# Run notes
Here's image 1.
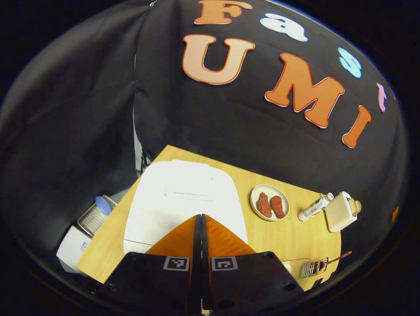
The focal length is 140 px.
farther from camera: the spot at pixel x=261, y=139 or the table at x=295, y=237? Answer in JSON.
{"value": "spot at pixel x=261, y=139"}

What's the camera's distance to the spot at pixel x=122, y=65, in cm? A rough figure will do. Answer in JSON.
{"value_cm": 45}

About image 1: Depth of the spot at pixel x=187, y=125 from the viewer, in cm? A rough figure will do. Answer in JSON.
{"value_cm": 75}

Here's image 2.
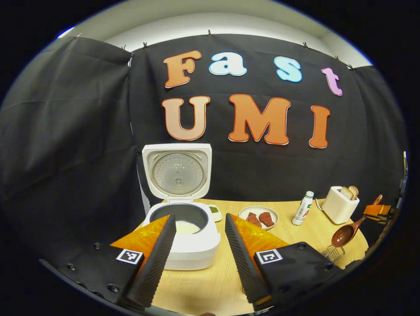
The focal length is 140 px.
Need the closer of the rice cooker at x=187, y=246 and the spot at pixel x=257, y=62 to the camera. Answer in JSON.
{"value": "rice cooker at x=187, y=246"}

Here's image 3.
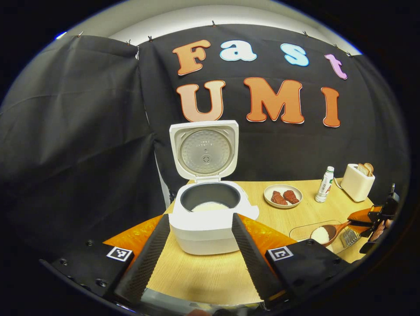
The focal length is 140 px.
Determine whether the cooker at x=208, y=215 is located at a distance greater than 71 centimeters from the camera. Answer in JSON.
{"value": false}

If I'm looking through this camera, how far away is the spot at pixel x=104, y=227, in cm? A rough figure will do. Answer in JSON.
{"value_cm": 52}

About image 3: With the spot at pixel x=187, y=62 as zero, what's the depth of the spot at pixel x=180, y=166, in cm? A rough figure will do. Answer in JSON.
{"value_cm": -21}

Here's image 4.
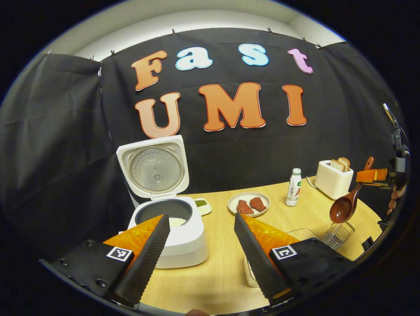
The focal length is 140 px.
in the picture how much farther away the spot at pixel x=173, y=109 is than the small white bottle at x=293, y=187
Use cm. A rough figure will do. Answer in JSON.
{"value_cm": 25}

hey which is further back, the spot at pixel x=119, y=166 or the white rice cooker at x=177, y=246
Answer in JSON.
{"value": "spot at pixel x=119, y=166"}

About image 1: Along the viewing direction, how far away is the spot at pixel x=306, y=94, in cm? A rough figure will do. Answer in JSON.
{"value_cm": 44}

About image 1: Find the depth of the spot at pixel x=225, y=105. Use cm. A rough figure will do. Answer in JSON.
{"value_cm": 61}

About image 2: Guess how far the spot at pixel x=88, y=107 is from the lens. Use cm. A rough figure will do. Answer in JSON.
{"value_cm": 50}

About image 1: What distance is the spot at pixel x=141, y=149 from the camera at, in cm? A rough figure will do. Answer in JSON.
{"value_cm": 98}

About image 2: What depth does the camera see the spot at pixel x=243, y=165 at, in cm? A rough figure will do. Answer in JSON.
{"value_cm": 81}

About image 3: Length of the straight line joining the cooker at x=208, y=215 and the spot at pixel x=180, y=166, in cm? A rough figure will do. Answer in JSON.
{"value_cm": 26}

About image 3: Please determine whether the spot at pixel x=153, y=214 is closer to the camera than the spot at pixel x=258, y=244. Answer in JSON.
{"value": false}

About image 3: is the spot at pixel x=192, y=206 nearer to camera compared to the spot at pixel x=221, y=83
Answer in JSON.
{"value": true}

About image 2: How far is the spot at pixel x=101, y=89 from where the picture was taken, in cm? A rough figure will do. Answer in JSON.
{"value_cm": 56}

